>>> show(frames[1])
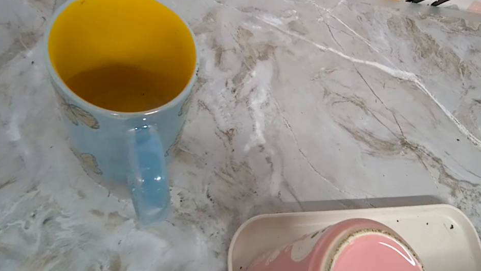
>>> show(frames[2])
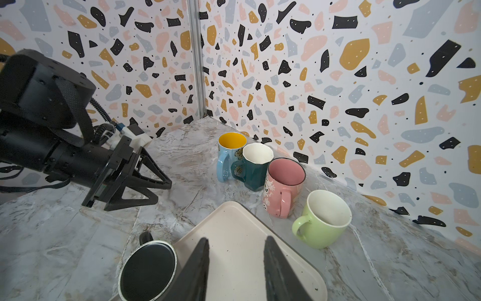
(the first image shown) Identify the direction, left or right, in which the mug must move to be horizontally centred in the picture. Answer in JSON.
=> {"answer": "right"}
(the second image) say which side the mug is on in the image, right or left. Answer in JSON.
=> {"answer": "right"}
